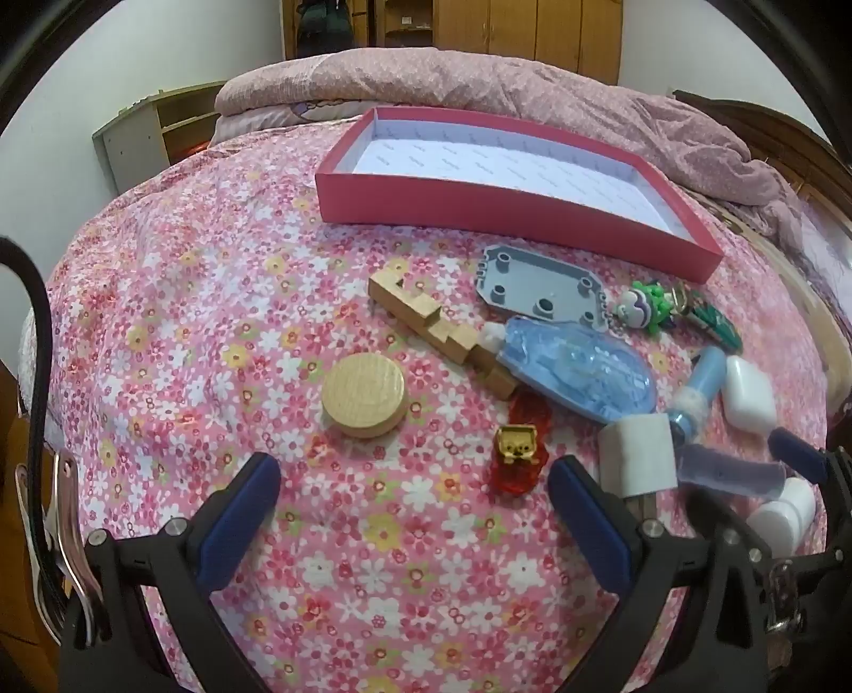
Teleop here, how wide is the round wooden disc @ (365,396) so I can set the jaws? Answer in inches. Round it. roughly 1 in
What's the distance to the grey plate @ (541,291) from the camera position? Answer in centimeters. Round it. roughly 15 cm
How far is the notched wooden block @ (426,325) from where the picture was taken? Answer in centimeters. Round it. roughly 13 cm
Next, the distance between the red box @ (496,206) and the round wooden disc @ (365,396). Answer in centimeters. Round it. roughly 12 cm
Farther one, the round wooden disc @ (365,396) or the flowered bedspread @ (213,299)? the flowered bedspread
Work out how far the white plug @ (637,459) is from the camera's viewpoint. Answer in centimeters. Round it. roughly 9 cm
